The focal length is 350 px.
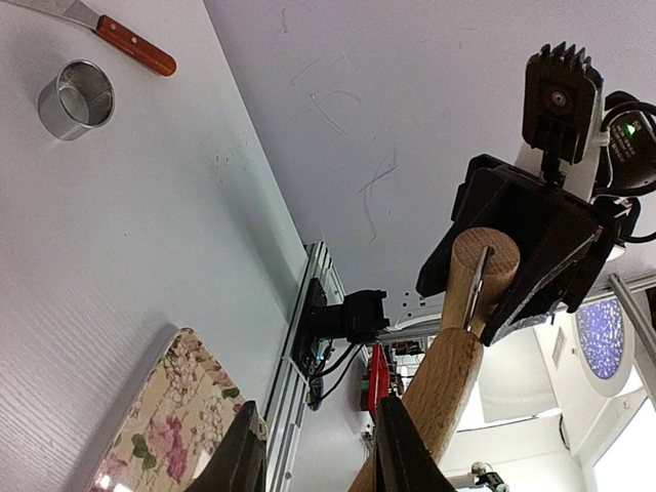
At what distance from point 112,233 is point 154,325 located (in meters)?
0.09

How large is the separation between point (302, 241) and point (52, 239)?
1.887ft

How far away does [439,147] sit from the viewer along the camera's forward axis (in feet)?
1.97

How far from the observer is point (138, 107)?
12.51 inches

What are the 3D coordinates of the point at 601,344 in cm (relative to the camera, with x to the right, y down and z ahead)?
(258.0, 96.1, 237.0)

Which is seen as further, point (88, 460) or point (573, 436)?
point (573, 436)

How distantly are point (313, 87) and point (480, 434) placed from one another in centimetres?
501.2

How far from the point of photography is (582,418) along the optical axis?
9.778ft

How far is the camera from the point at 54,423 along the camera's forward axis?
17.1 centimetres

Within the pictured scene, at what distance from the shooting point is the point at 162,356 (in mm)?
284

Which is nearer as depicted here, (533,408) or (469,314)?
(469,314)

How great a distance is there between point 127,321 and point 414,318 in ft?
1.45

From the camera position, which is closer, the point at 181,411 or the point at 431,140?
the point at 181,411

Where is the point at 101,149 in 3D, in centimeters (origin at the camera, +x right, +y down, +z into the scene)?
(-19.6, -8.2, 26.6)

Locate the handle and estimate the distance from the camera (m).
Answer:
(443, 379), 0.122 m

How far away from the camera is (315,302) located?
2.173 feet

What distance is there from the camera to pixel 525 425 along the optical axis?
147.55 inches

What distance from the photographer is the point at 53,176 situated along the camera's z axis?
0.21 metres
